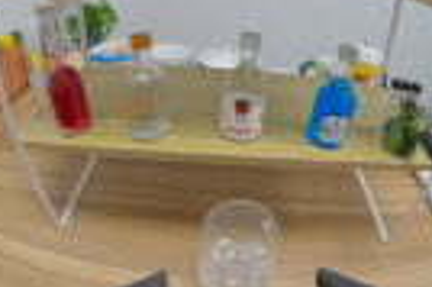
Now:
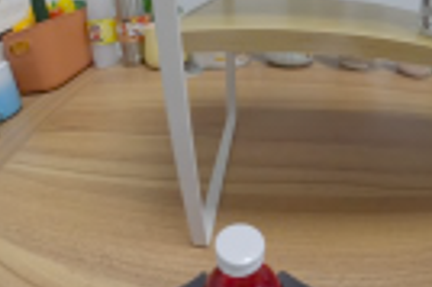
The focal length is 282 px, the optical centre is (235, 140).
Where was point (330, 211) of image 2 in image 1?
[133, 215]
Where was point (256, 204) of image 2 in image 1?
[94, 207]
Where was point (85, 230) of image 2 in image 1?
[11, 216]
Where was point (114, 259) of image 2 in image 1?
[23, 232]
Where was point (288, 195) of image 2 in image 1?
[113, 202]
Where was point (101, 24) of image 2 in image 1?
[33, 56]
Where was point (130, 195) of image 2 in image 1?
[34, 196]
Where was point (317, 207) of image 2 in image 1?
[126, 212]
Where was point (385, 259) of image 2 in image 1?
[152, 249]
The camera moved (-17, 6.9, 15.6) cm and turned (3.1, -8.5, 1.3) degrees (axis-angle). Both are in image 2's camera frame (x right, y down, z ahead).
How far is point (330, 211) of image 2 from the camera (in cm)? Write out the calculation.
Same point in image 1: (133, 215)
Lens distortion: too large to triangulate
Depth ≈ 23.1 cm
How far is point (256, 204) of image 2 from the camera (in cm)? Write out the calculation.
Same point in image 1: (94, 207)
Lens distortion: too large to triangulate
Depth ≈ 24.2 cm
